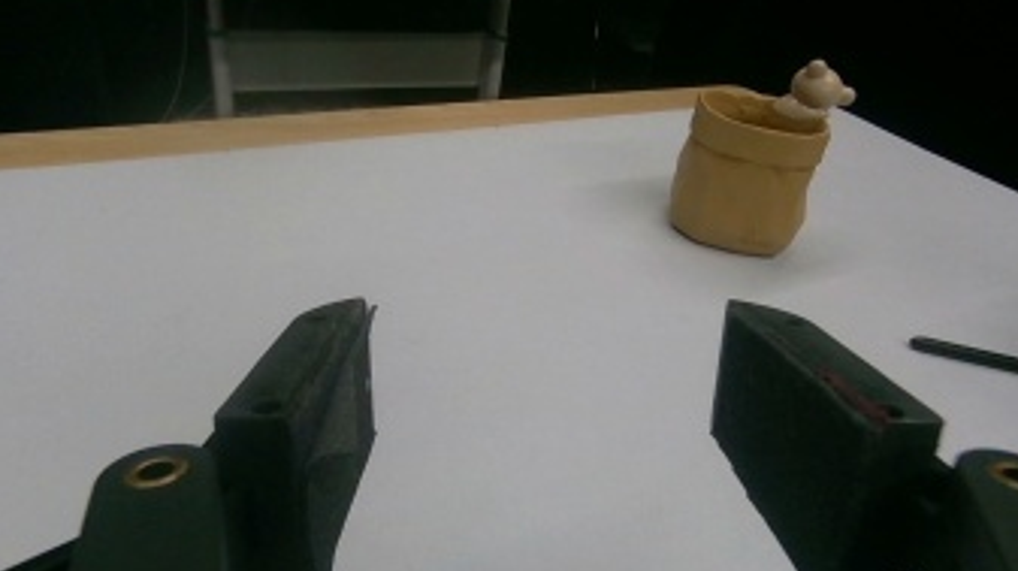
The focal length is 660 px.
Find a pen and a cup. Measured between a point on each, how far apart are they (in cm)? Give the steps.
Pen: at (1016, 364), depth: about 33.8 cm
Cup: at (750, 173), depth: about 36.6 cm
Difference across the image: about 16.5 cm
Depth difference = 36.6 - 33.8 = 2.8 cm
Straight-line distance = sqrt(difference across the image^2 + depth difference^2) = sqrt(16.5^2 + 2.8^2) = 16.7 cm
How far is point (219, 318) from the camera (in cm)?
29.0
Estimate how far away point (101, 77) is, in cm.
142.4
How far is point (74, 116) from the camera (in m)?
1.439
